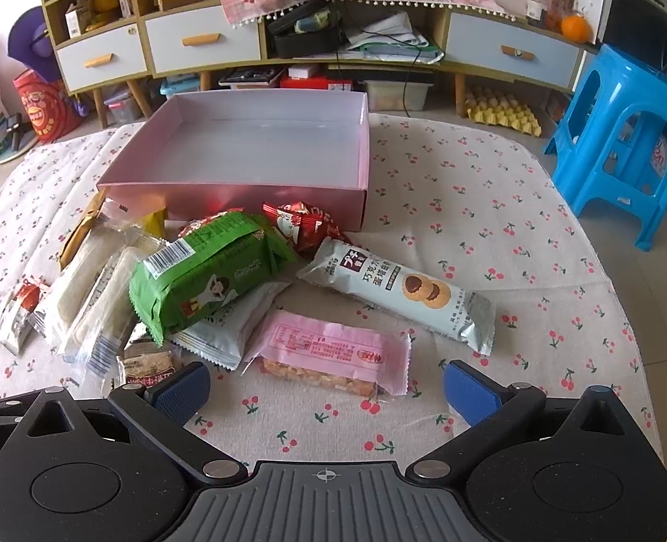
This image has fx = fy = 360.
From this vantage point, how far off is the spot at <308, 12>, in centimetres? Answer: 80.5cm
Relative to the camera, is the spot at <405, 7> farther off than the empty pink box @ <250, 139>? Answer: yes
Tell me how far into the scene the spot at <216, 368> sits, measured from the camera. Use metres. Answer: 0.224m
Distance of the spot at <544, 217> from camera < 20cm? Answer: no
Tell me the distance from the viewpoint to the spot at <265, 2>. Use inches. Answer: 30.9in
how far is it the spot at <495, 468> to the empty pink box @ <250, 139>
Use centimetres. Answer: 41.4cm
